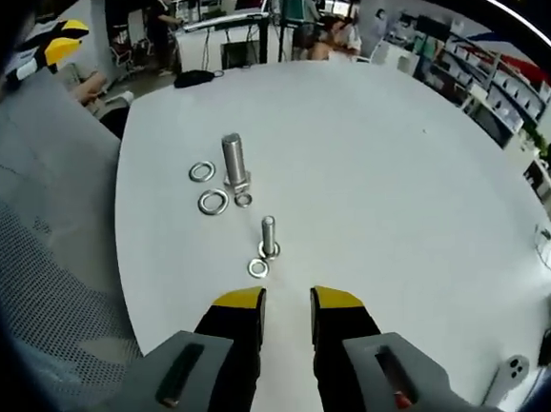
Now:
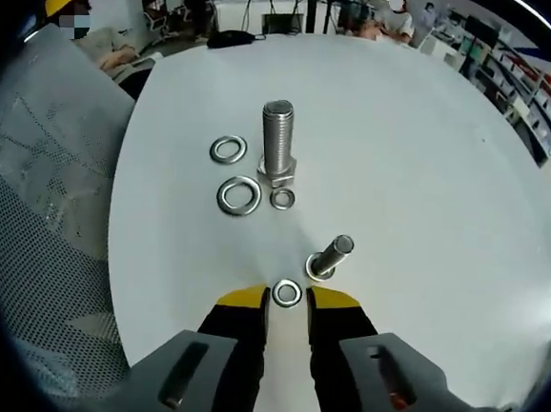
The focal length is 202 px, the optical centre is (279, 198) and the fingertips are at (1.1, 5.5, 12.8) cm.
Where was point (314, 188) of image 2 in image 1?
[270, 192]
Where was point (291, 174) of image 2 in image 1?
[247, 182]
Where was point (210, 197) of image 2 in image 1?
[192, 205]
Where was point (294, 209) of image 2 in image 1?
[252, 206]
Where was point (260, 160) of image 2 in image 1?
[225, 175]
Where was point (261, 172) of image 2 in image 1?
[227, 183]
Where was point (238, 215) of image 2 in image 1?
[214, 214]
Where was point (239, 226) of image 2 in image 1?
[215, 222]
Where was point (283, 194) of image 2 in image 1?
[243, 196]
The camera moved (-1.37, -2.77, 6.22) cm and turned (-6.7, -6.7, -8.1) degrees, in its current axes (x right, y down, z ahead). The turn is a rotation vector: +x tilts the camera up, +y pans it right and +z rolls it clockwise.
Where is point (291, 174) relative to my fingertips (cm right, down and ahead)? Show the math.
Same point in image 1: (247, 182)
Lens distortion: small
With the camera's turn undone = (247, 182) rotated by (6.7, 6.7, 8.1) degrees = (275, 156)
Shift in y = 156 − 174 = -18 px
Pixels from centre = 156 − 198 = -42 px
Depth = (focal length × move down − pixels from centre × move ahead) / shift = (202 × (-2.77) − (-42) × 6.22) / (-18) = (-559.54 − (-261.24)) / (-18) = -298.3 / (-18) = 16.6 cm
Right of the camera = (x − centre x) × depth / focal length = (291 − 279) × 16.6 / 202 = 1.0 cm
Down from the camera = (y − centre y) × depth / focal length = (174 − 198) × 16.6 / 202 = -2.0 cm
From the fingertips = (right, down, depth) − fingertips = (1.0, -2.0, 16.6) − (1.1, 5.5, 12.8) = (-0.1, -7.5, 3.8) cm
Between the fingers? no
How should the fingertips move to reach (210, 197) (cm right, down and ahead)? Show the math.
Same point in image 1: (192, 205)
Lens distortion: small
With the camera's turn undone = (192, 205) rotated by (6.7, 6.7, 8.1) degrees = (220, 171)
Shift in y = 171 − 197 = -26 px
Pixels from centre = 171 − 198 = -27 px
Depth = (focal length × move down − pixels from centre × move ahead) / shift = (202 × (-2.77) − (-27) × 6.22) / (-26) = (-559.54 − (-167.94)) / (-26) = -391.6 / (-26) = 15.1 cm
Right of the camera ≈ -5.4 cm
Down from the camera ≈ -0.1 cm
From the fingertips = (right, down, depth) − fingertips = (-5.4, -0.1, 15.1) − (1.1, 5.5, 12.8) = (-6.5, -5.6, 2.3) cm
Between the fingers? no
